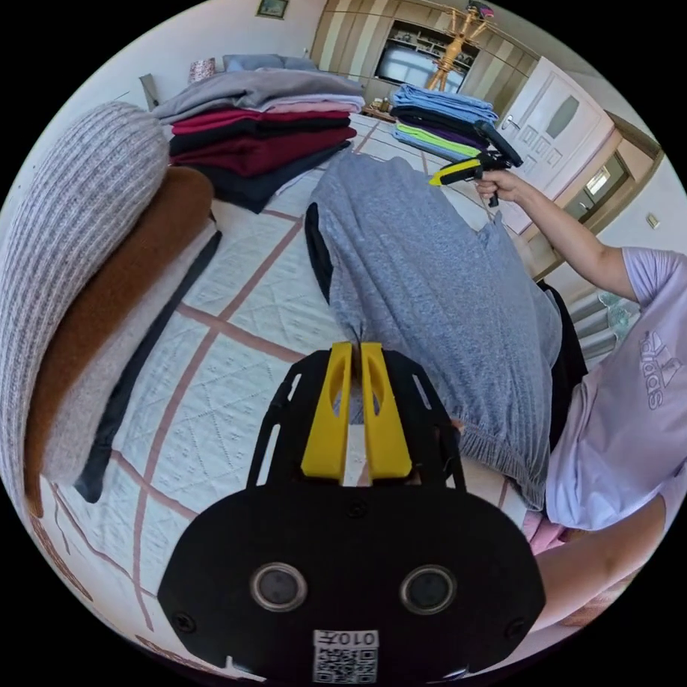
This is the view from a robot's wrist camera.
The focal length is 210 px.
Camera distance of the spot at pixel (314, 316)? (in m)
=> 0.24 m
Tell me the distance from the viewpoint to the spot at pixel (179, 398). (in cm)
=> 18 cm
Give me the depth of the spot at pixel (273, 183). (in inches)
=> 11 in
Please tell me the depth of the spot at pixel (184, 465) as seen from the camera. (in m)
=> 0.16 m
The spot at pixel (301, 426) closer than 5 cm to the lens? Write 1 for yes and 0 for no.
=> 0
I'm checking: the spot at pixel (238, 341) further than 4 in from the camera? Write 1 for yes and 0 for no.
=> 1
